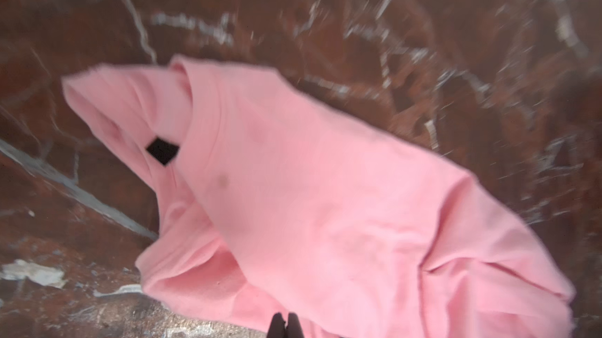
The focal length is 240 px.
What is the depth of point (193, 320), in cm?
18.0
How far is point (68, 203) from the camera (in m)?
0.153
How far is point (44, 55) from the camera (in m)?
0.145
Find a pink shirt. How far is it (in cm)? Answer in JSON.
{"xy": [318, 219], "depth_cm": 16.6}
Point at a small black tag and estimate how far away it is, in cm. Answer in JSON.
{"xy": [162, 150], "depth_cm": 15.5}
